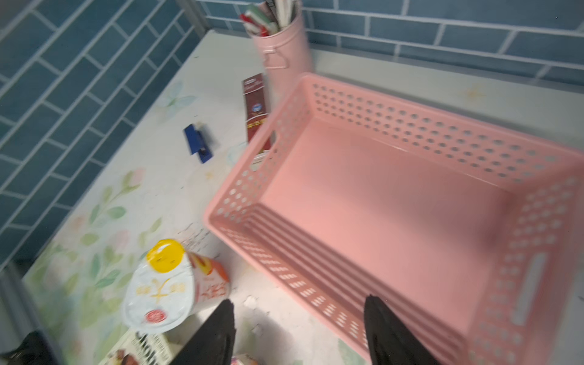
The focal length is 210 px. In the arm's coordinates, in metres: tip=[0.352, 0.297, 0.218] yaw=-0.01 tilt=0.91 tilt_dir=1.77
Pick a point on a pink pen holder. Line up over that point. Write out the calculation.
Pink pen holder: at (283, 48)
Spot straight below the gripper: (333, 293)
Error right in the image ≈ -0.051 m
Error up in the image ≈ 0.338 m
Image right, in the arm's axes = (cos(yaw), sin(yaw)) = (cos(-0.01), sin(-0.01)) = (1.000, -0.010)
Image up, in the arm's axes = (-sin(yaw), cos(yaw)) = (0.010, 1.000)
Move = error right * image right + error up * image up = -0.051 * (1.000, -0.010) + 0.338 * (0.010, 1.000) = (-0.048, 0.339) m
New position = tip + move = (0.352, 0.297) + (-0.048, 0.339) = (0.304, 0.636) m
Distance to move = sqrt((-0.048)^2 + 0.339^2) = 0.342 m
Lined up before moving (within 0.02 m)? 0.342 >= 0.02, so no
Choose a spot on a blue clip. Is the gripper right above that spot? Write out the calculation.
Blue clip: at (195, 140)
Spot straight below the gripper: (333, 293)
Error right in the image ≈ -0.253 m
Error up in the image ≈ 0.253 m
Image right, in the arm's axes = (cos(yaw), sin(yaw)) = (cos(-0.01), sin(-0.01)) = (1.000, -0.010)
Image up, in the arm's axes = (-sin(yaw), cos(yaw)) = (0.010, 1.000)
Move = error right * image right + error up * image up = -0.253 * (1.000, -0.010) + 0.253 * (0.010, 1.000) = (-0.250, 0.256) m
New position = tip + move = (0.352, 0.297) + (-0.250, 0.256) = (0.102, 0.553) m
Distance to move = sqrt((-0.250)^2 + 0.256^2) = 0.358 m
Lined up (within 0.02 m)? 0.358 >= 0.02, so no
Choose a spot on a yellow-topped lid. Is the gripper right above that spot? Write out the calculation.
Yellow-topped lid: at (165, 255)
Spot straight below the gripper: (333, 293)
Error right in the image ≈ -0.189 m
Error up in the image ≈ 0.037 m
Image right, in the arm's axes = (cos(yaw), sin(yaw)) = (cos(-0.01), sin(-0.01)) = (1.000, -0.010)
Image up, in the arm's axes = (-sin(yaw), cos(yaw)) = (0.010, 1.000)
Move = error right * image right + error up * image up = -0.189 * (1.000, -0.010) + 0.037 * (0.010, 1.000) = (-0.189, 0.039) m
New position = tip + move = (0.352, 0.297) + (-0.189, 0.039) = (0.163, 0.336) m
Distance to move = sqrt((-0.189)^2 + 0.039^2) = 0.193 m
Lined up (within 0.02 m)? 0.193 >= 0.02, so no
